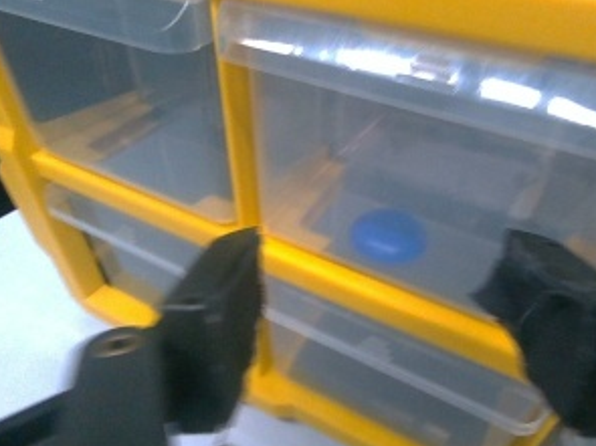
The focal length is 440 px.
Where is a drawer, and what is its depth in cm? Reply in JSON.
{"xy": [493, 408], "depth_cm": 14.5}
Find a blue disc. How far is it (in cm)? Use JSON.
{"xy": [388, 235], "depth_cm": 13.6}
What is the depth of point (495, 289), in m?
0.101
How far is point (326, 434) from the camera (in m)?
0.223
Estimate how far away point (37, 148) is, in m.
0.203
